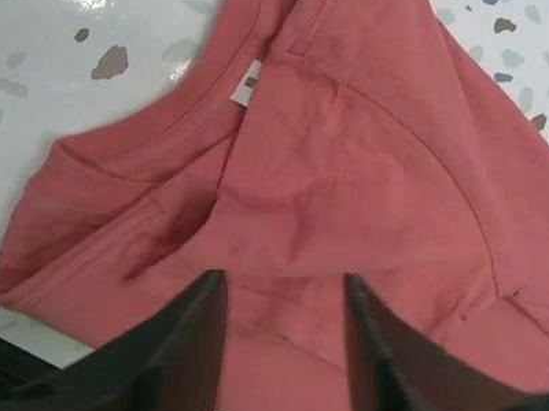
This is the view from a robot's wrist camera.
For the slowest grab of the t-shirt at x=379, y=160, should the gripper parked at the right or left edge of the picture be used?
left
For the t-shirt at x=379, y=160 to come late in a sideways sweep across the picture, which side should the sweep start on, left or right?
left
